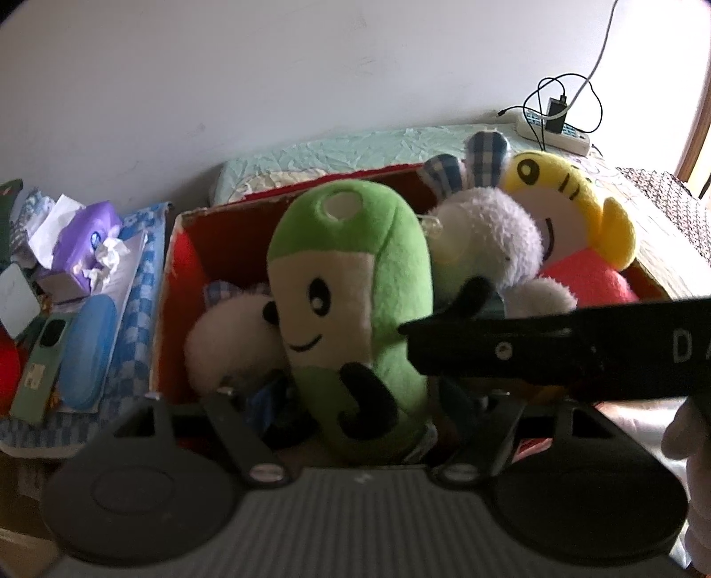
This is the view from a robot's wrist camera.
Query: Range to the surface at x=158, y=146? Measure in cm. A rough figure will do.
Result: 47 cm.
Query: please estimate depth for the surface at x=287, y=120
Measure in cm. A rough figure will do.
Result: 52 cm.
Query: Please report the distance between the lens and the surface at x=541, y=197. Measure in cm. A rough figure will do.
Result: 18 cm.
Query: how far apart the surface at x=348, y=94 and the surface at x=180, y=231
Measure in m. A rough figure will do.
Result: 0.46 m.
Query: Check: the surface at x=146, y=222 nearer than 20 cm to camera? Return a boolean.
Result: False
